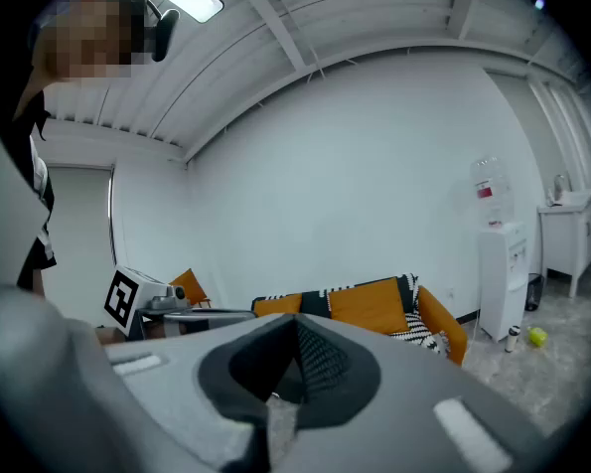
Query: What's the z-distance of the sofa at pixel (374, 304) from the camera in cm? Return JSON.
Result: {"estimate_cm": 89.0}
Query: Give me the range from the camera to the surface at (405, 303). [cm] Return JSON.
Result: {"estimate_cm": 89.5}
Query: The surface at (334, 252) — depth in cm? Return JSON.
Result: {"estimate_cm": 117.5}
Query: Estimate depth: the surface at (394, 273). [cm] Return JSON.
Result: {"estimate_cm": 102.2}
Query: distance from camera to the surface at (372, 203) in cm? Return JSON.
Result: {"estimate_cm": 104.2}
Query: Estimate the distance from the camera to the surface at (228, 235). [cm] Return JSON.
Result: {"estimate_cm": 152.8}
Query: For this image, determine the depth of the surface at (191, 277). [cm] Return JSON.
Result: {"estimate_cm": 144.5}
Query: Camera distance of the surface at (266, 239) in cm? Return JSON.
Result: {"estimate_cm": 137.4}
